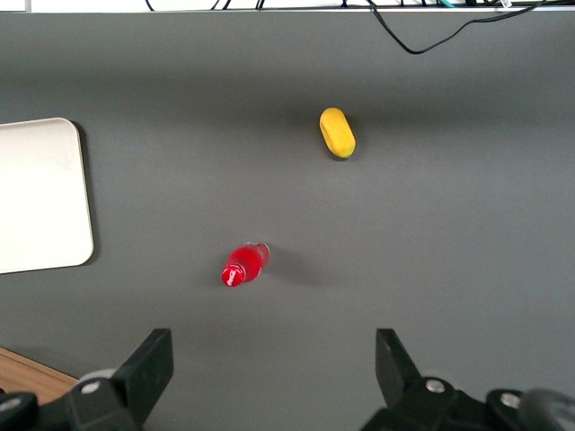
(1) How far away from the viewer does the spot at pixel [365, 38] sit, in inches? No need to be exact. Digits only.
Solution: 24
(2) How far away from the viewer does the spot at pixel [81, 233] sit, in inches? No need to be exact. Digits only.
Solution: 26
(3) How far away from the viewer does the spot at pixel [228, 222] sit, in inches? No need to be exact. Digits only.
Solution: 25
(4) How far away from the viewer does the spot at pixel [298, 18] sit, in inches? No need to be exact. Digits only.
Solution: 24
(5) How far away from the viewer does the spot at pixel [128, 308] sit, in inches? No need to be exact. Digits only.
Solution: 26
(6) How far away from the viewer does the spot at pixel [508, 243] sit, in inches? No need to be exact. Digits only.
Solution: 24
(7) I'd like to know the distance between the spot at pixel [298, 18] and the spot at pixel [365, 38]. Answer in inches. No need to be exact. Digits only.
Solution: 5
